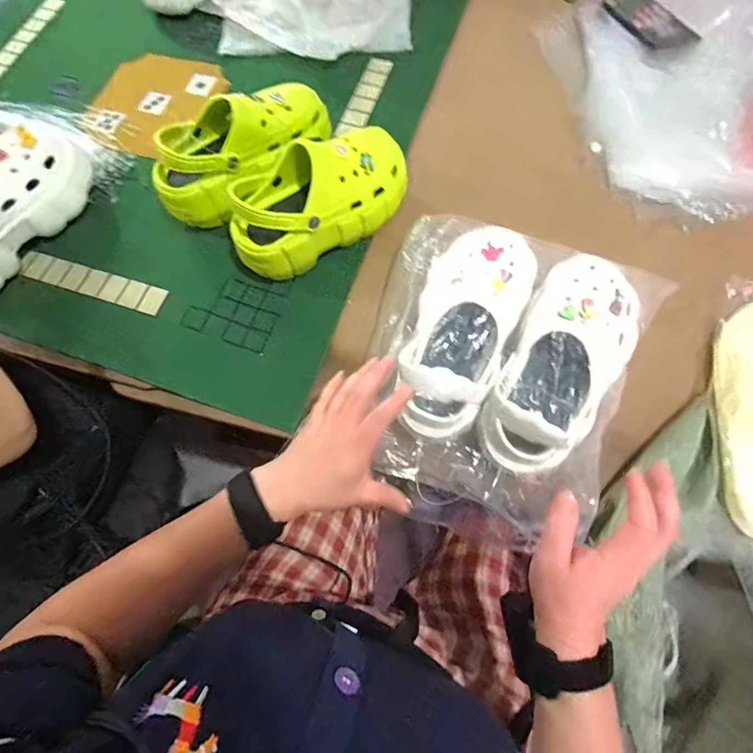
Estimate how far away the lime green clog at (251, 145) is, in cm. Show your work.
Edge pixels: (163, 207), (308, 86)
True size ≈ 25.5 cm
Size in pixels = sqrt((308 - 163)^2 + (207 - 86)^2) = 189 px
Focal length ≈ 430 px
Distance = focal length * true size / size in pixels = 430 * 25.5 / 189 = 58.0 cm
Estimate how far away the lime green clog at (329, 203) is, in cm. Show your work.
Edge pixels: (232, 244), (402, 151)
True size ≈ 24.9 cm
Size in pixels = sqrt((402 - 232)^2 + (244 - 151)^2) = 194 px
Distance = focal length * true size / size in pixels = 430 * 24.9 / 194 = 55.2 cm
